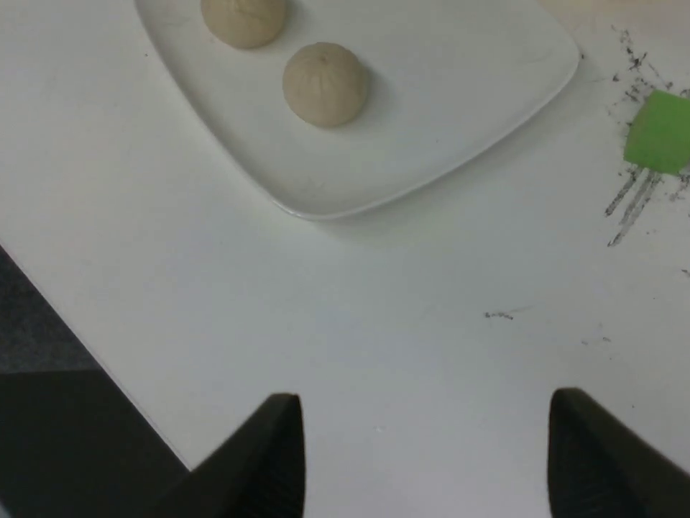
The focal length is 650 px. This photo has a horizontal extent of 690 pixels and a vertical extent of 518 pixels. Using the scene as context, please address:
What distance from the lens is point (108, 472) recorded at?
35.5cm

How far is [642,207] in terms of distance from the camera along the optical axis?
37.6 centimetres

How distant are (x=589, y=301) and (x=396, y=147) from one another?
14.5 cm

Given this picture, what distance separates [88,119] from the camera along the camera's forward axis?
0.417 metres

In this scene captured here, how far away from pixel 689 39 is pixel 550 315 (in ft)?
0.717

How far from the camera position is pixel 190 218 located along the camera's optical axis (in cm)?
38.9

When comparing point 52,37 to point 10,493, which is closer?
point 10,493

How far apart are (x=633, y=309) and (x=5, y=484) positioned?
1.143ft

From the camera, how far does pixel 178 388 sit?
0.352 meters

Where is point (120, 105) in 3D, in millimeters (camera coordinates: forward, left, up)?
(420, 140, 96)

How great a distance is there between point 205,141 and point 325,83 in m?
0.086

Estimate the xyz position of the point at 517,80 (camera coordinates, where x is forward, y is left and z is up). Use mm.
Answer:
(411, -110, 114)

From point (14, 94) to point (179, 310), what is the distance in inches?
7.27

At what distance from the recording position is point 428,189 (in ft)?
1.273

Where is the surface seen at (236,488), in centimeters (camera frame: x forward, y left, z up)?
(8.1, 1.3, -2.8)

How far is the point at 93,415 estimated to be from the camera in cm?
36.4

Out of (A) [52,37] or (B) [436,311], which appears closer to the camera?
(B) [436,311]

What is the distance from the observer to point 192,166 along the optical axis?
401mm

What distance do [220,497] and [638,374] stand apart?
0.315m

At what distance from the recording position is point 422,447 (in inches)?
13.12
